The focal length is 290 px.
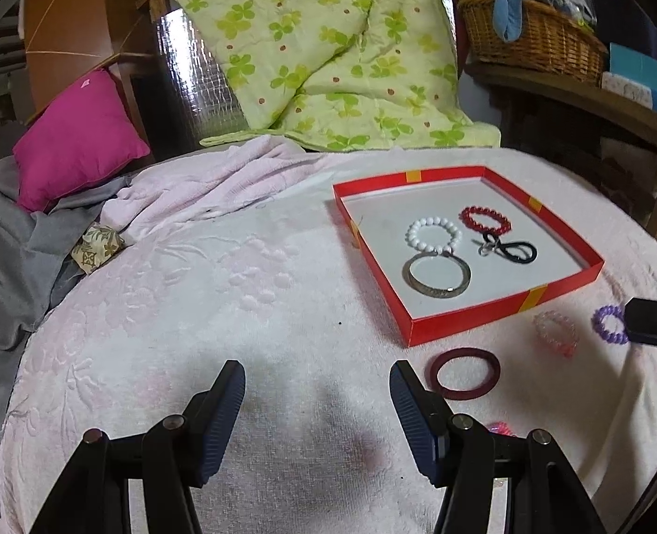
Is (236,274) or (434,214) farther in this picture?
(434,214)

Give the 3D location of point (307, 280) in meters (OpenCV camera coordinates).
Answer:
(-0.022, 0.014, 0.293)

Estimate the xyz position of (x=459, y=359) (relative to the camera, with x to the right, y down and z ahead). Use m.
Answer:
(0.101, 0.068, 0.195)

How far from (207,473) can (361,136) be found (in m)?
0.739

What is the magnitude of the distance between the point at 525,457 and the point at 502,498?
0.114 metres

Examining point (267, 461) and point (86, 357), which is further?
point (86, 357)

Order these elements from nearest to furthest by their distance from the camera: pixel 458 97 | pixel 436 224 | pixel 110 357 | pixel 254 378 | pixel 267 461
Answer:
pixel 267 461 → pixel 254 378 → pixel 110 357 → pixel 436 224 → pixel 458 97

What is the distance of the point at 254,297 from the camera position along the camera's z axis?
0.910ft

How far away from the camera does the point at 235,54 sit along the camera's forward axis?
68.4 cm

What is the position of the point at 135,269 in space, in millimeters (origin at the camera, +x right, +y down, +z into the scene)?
(-291, -3, 367)

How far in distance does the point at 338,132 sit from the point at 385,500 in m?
0.759

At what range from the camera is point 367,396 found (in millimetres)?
186

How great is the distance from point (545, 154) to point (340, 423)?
1222 mm

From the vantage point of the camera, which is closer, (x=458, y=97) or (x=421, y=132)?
(x=421, y=132)

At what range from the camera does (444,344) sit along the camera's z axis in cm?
20.8

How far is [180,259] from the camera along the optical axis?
363 mm

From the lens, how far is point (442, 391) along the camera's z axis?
0.172 m

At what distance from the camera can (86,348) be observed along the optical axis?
249 millimetres

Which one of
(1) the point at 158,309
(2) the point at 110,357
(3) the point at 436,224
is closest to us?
(2) the point at 110,357

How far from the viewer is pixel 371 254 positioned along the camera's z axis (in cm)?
26.0

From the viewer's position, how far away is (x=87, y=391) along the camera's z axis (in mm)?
198

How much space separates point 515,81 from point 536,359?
86.5 cm

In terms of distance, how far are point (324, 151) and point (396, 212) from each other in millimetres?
371
